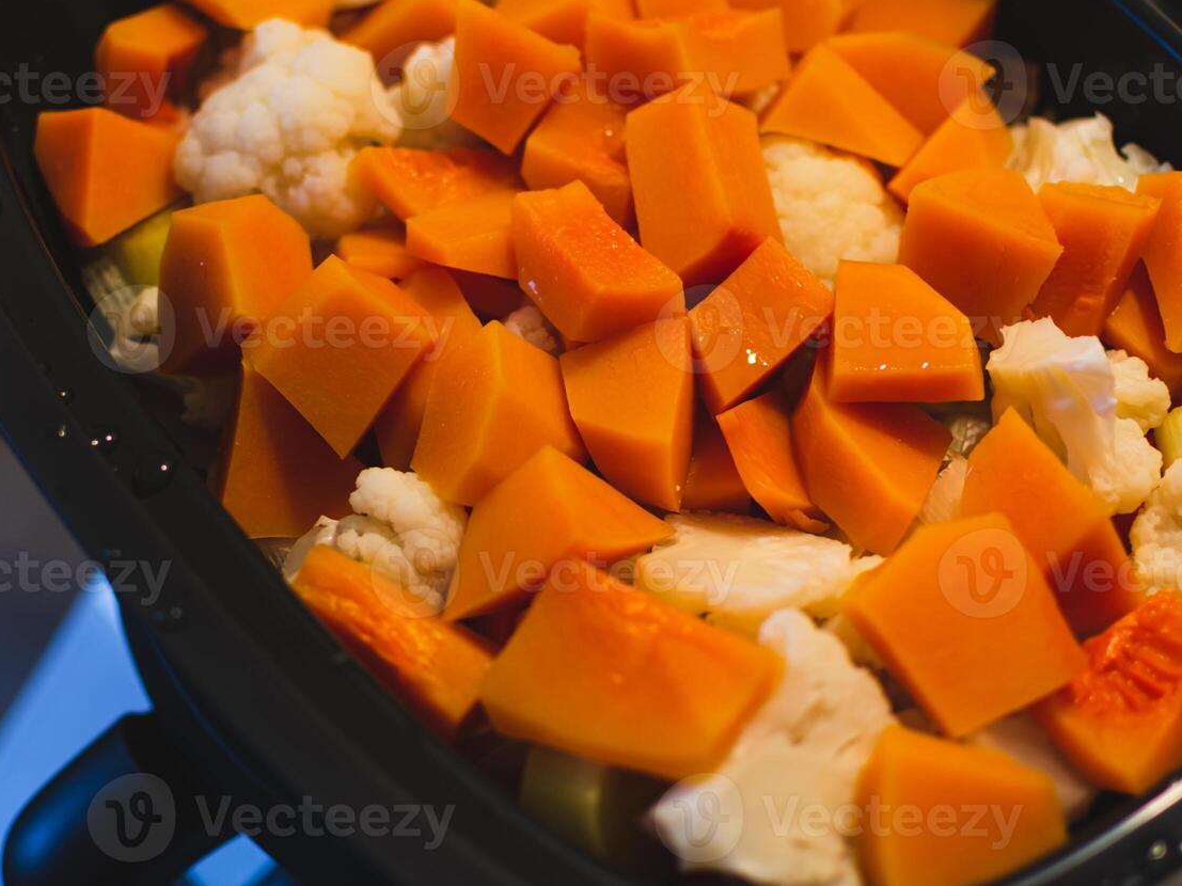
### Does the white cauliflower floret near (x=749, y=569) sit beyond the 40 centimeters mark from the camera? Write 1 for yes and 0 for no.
0

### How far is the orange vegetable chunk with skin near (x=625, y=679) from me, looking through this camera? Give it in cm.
23.7

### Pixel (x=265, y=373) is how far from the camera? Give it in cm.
28.5

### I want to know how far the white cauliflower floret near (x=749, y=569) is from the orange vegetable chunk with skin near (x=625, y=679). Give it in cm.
3.5

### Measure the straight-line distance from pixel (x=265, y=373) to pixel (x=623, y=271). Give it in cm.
6.7

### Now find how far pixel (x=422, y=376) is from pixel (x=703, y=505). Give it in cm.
5.6

